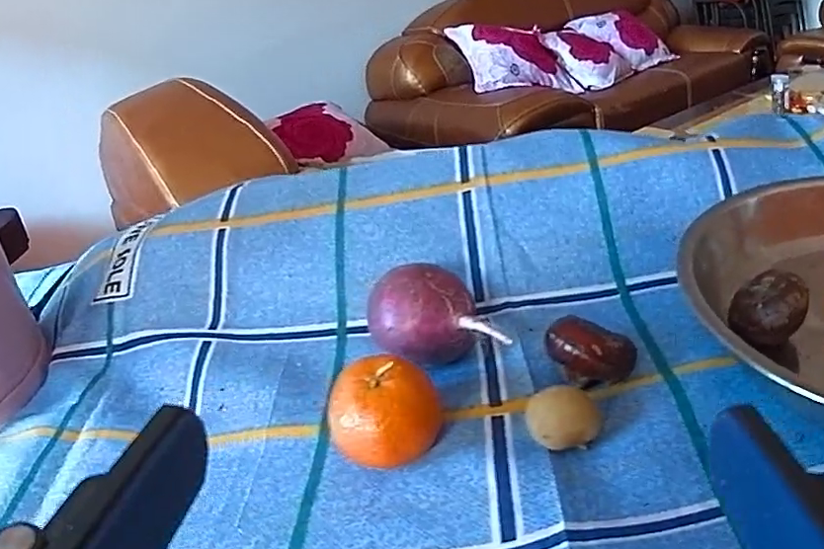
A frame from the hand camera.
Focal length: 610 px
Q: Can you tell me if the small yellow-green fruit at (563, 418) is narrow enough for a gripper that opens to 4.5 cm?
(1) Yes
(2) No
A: 1
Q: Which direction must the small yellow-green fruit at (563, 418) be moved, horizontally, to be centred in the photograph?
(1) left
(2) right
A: 1
